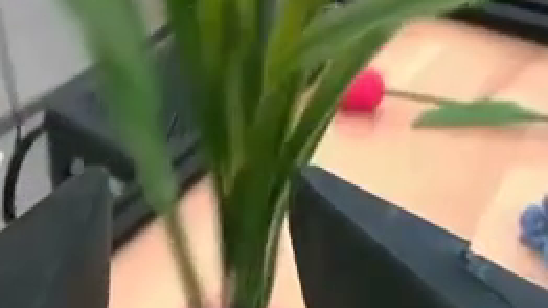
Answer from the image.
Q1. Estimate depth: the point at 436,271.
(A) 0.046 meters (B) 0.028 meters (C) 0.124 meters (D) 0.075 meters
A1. (D) 0.075 meters

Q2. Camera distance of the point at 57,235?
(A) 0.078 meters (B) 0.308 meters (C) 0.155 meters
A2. (A) 0.078 meters

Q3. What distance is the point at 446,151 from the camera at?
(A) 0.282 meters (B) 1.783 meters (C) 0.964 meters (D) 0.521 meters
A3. (D) 0.521 meters

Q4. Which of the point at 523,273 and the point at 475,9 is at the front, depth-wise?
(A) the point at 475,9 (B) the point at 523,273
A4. (B) the point at 523,273

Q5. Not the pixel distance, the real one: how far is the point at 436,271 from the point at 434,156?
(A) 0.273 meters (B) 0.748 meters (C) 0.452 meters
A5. (C) 0.452 meters

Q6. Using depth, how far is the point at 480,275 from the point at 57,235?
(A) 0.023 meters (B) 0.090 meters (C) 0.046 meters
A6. (C) 0.046 meters

